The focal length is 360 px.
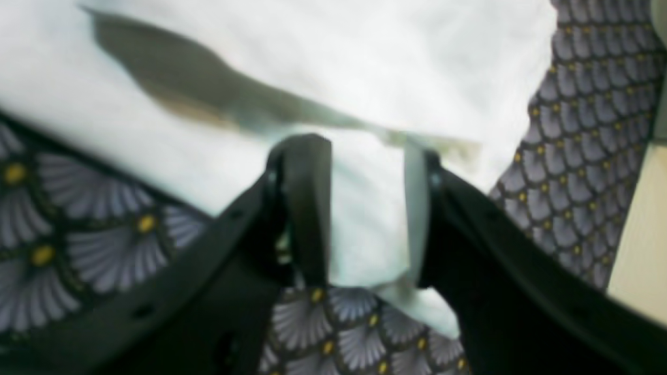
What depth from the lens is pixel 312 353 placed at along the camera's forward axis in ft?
0.54

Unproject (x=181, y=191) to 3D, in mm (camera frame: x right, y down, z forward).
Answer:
(-54, 1, 134)

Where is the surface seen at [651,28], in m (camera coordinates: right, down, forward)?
(0.305, -0.153, 0.314)

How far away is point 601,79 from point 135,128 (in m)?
0.34

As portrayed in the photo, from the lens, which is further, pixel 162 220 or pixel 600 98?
pixel 600 98

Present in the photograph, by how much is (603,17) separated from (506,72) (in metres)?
0.16

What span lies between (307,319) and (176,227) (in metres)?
0.07

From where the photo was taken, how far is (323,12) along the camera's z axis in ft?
0.45

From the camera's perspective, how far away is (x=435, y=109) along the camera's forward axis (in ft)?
0.48

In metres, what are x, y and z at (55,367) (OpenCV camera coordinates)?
(-0.034, 0.022, 0.047)

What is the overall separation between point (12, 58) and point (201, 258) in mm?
95

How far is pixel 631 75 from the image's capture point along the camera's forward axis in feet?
0.98

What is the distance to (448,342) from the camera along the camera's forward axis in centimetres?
20.6

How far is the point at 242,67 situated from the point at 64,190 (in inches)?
2.71

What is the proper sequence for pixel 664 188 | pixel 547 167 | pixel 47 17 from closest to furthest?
pixel 47 17 → pixel 547 167 → pixel 664 188

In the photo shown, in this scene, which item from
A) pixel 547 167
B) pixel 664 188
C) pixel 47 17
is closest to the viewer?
pixel 47 17

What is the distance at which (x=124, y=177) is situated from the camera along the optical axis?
0.13m

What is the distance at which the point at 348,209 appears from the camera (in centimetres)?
14.4

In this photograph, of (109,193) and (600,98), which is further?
(600,98)

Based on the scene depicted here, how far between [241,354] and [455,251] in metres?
0.05

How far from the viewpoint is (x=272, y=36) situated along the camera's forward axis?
0.13 meters

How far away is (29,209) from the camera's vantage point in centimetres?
11.8
